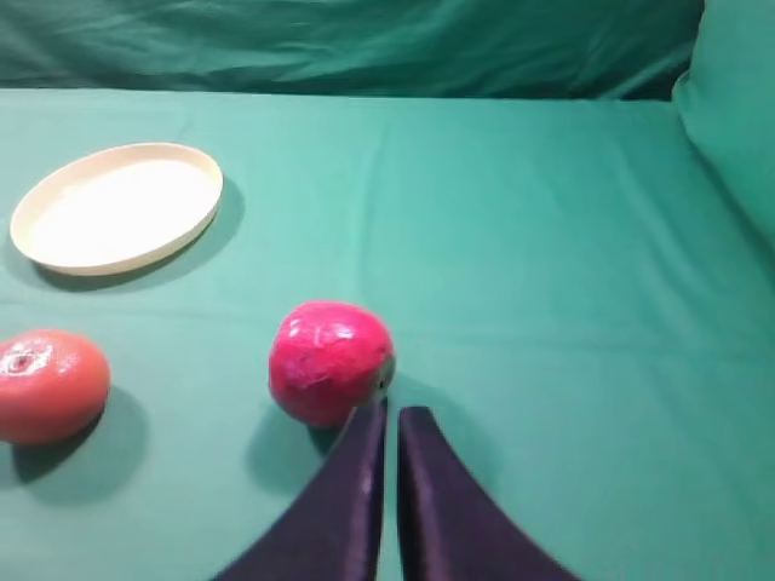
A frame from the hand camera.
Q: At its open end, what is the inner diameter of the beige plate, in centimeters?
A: 18.0
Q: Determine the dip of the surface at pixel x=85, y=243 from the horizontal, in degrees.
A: 2
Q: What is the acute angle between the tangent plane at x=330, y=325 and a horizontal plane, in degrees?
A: 9
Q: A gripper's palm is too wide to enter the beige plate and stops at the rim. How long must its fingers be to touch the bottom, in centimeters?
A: 1.6
